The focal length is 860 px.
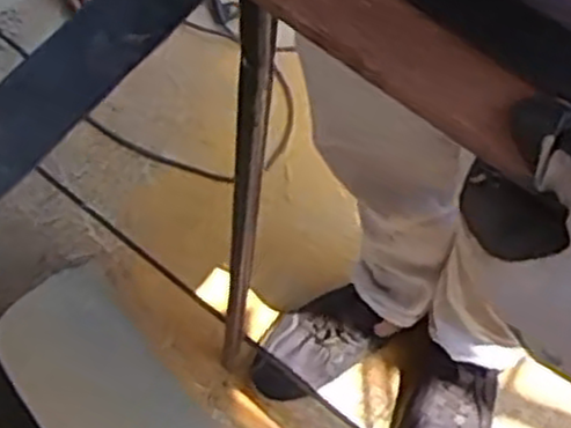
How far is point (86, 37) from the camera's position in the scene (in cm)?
31.9

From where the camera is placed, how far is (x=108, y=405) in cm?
100.6

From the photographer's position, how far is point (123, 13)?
32.4 cm

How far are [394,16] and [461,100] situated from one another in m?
0.04

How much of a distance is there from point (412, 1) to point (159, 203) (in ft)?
2.93

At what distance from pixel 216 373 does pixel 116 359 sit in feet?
0.52

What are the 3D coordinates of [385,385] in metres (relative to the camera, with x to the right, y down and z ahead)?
(0.125, 0.219, 1.136)

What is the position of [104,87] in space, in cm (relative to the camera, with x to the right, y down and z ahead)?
(-6.7, -4.7, 31.1)

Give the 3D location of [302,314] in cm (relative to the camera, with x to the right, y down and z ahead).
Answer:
(2.0, 12.7, 112.0)

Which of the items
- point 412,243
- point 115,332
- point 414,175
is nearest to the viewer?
point 414,175

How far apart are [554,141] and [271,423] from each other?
0.88 meters

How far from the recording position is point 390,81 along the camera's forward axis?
1.062 ft

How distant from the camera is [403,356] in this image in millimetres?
1121

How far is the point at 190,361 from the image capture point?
3.714 feet

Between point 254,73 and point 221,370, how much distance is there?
0.70 m

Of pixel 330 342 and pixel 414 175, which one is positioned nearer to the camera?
pixel 414 175

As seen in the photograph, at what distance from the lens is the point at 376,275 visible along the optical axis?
1.05 meters

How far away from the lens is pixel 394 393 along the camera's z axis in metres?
1.13

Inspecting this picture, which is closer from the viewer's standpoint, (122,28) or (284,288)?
(122,28)

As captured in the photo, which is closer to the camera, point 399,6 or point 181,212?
point 399,6

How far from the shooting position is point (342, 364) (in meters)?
1.09

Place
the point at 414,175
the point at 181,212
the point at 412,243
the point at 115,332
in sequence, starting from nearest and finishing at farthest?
the point at 414,175, the point at 412,243, the point at 115,332, the point at 181,212

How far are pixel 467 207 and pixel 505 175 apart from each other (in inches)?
0.69
